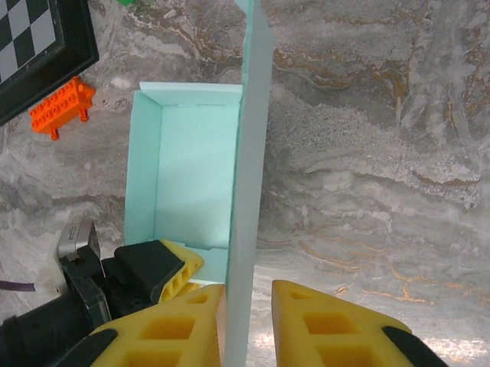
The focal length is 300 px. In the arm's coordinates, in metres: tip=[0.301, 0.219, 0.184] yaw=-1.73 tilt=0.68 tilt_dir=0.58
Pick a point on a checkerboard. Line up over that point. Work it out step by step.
Checkerboard: pixel (27, 34)
Going straight down, the gripper lands at: (346, 233)
Gap right in the picture ≈ -0.359 m
Gap up in the picture ≈ 0.235 m
Picture right, in the arm's axes = (cos(yaw), sin(yaw)) = (cos(-1.73), sin(-1.73)) = (-0.159, -0.987)
Picture up, in the arm's axes = (-sin(yaw), cos(yaw)) = (0.987, -0.159)
Move = gap right × picture right + gap up × picture up = -0.359 × (-0.159, -0.987) + 0.235 × (0.987, -0.159) = (0.289, 0.317) m
Target = tip + move = (0.301, 0.219) + (0.289, 0.317) = (0.590, 0.536) m
Length of the move = √(0.289² + 0.317²) = 0.429 m
Lined up before the move (within 0.02 m)? 0.429 ≥ 0.02, so no
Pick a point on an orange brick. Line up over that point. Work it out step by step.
Orange brick: pixel (70, 102)
Going straight down, the gripper lands at: (346, 233)
Gap right in the picture ≈ -0.308 m
Gap up in the picture ≈ 0.148 m
Picture right, in the arm's axes = (cos(yaw), sin(yaw)) = (cos(-1.73), sin(-1.73)) = (-0.159, -0.987)
Picture up, in the arm's axes = (-sin(yaw), cos(yaw)) = (0.987, -0.159)
Move = gap right × picture right + gap up × picture up = -0.308 × (-0.159, -0.987) + 0.148 × (0.987, -0.159) = (0.195, 0.280) m
Target = tip + move = (0.301, 0.219) + (0.195, 0.280) = (0.496, 0.499) m
Length of the move = √(0.195² + 0.280²) = 0.341 m
Lined up before the move (within 0.02 m)? 0.341 ≥ 0.02, so no
